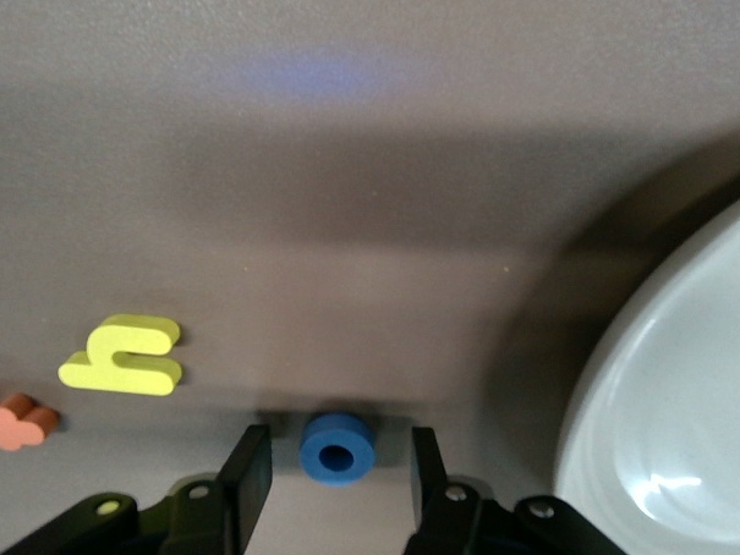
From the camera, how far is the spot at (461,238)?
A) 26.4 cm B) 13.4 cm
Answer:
B
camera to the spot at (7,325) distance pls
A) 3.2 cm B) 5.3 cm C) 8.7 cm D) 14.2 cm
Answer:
D
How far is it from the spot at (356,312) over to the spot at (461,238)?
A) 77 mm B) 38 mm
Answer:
B
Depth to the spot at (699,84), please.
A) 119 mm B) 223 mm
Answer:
A
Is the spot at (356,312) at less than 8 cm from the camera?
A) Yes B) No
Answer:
B
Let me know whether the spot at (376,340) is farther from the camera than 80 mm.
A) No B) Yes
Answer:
B
